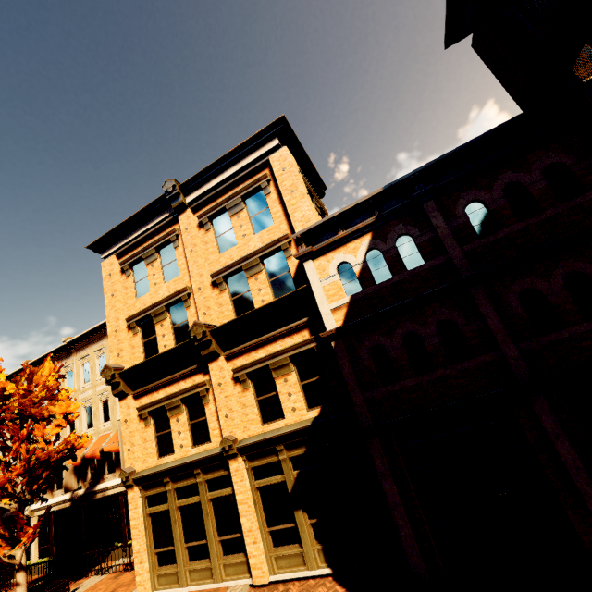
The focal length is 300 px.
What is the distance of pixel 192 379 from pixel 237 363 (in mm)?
2177

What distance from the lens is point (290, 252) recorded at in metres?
11.1

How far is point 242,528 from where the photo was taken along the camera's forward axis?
948 cm

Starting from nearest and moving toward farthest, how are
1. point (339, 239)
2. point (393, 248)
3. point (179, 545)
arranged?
point (393, 248), point (339, 239), point (179, 545)

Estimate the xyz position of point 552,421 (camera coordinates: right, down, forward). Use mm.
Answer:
(5721, 2794, 6598)

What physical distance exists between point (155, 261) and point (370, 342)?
35.0 feet

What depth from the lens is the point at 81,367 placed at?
68.8 ft

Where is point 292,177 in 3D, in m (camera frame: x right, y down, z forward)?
(-0.13, -4.62, 11.51)

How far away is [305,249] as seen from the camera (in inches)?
383

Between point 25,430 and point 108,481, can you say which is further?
point 108,481

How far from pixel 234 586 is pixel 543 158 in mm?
15304

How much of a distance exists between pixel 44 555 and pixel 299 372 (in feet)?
75.1

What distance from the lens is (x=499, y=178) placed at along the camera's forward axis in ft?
26.6

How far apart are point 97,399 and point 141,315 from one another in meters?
10.6

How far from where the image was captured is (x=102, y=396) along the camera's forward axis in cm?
1941

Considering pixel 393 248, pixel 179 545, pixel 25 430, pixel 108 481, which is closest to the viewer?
pixel 393 248

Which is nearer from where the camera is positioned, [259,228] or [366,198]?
[366,198]

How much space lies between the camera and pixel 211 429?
434 inches

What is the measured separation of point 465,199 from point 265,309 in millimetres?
7007

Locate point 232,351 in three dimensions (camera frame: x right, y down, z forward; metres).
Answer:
(-2.37, 2.10, 11.09)

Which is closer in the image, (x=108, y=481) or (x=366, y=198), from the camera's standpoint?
(x=366, y=198)

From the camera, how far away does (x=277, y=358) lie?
10320 millimetres

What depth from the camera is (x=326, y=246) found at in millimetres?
9789
